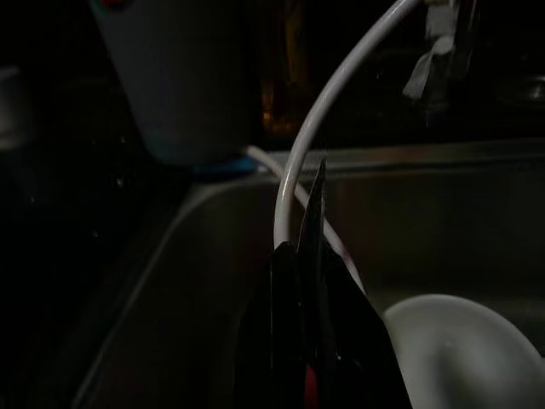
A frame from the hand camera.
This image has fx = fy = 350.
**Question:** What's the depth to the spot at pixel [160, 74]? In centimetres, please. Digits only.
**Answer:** 29.9

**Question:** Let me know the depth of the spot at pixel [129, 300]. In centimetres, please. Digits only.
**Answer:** 24.4

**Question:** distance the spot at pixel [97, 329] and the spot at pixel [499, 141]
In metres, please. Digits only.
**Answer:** 0.395

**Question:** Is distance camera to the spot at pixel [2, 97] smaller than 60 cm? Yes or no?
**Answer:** yes

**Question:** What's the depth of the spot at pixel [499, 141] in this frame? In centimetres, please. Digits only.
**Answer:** 34.9

